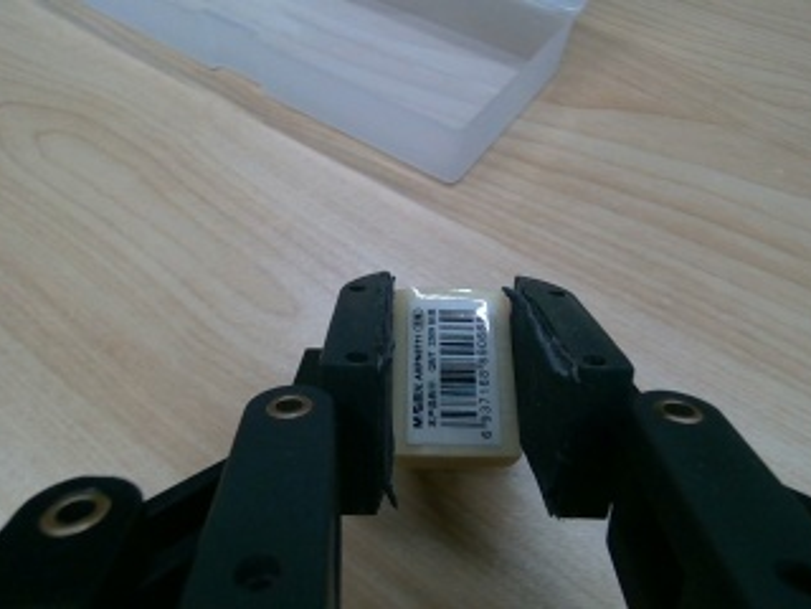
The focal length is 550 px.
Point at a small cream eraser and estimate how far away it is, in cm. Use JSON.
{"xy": [454, 386], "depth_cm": 9.2}
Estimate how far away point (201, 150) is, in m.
0.16
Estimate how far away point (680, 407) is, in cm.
7.1
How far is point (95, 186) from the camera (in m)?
0.15
